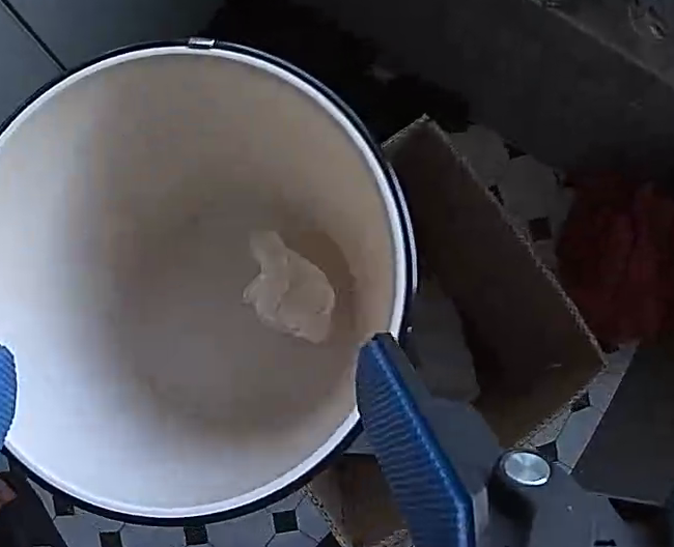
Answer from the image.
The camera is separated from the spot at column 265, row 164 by 41.5 centimeters.
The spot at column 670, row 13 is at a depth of 60.0 centimeters.
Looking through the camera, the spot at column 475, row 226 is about 61.1 centimeters away.
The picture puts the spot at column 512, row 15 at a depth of 70.7 centimeters.
